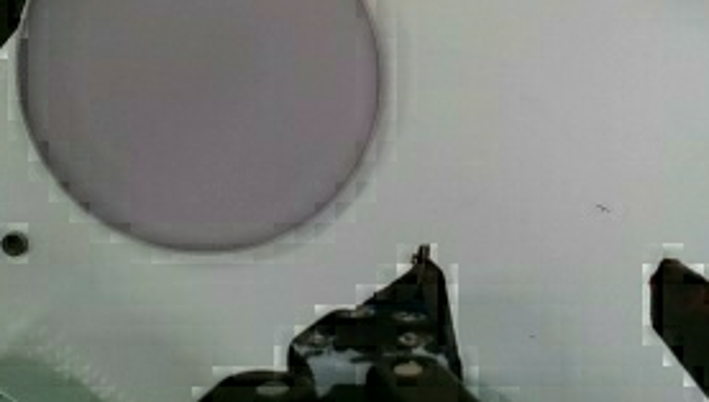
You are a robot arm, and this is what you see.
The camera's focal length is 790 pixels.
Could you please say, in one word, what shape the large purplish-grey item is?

Round

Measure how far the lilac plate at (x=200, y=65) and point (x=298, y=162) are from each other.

Approx. 82 mm

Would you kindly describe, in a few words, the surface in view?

A plain, pale grey-white surface

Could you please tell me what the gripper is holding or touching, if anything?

The gripper does not appear to be holding anything.

